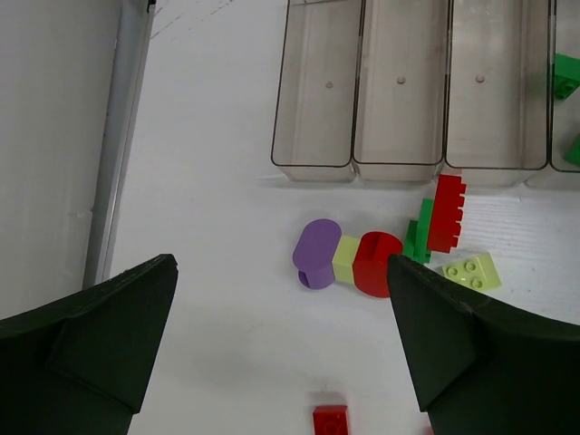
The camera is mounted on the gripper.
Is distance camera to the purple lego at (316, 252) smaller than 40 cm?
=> Yes.
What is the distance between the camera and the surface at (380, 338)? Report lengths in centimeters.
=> 34.9 cm.
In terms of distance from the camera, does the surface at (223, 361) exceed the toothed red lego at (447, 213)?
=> Yes.
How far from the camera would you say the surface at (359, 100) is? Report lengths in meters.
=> 0.391 m.
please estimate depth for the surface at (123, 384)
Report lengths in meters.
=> 0.106 m.
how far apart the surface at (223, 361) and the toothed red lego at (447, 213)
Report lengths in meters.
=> 0.275 m.
